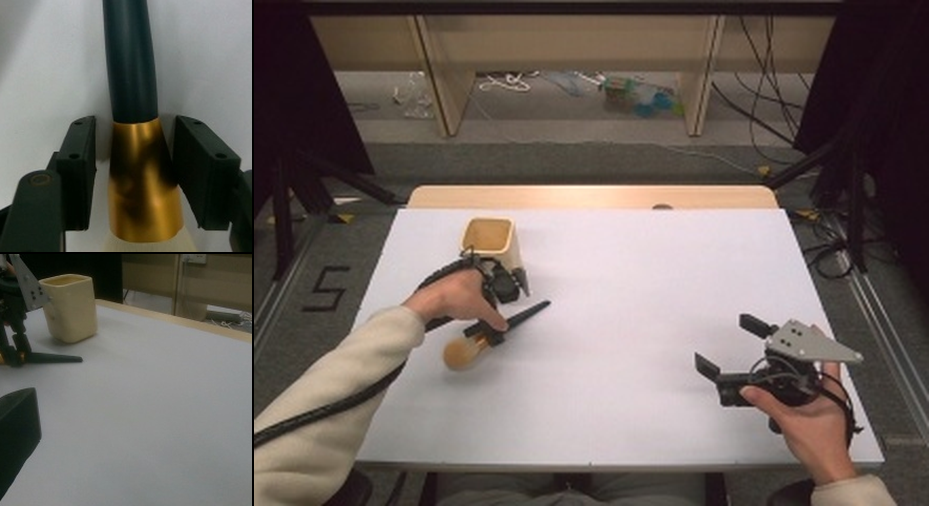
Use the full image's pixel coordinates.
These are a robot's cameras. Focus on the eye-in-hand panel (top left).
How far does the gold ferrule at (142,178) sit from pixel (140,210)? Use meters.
Roughly 0.010 meters.
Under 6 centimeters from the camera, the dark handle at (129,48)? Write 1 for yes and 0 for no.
0
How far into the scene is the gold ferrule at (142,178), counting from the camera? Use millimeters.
83 millimeters or so.
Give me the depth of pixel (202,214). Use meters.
It's about 0.074 meters away.
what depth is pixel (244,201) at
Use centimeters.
Approximately 6.2 centimeters.
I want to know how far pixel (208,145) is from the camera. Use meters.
Pixel (208,145) sits about 0.074 meters away.
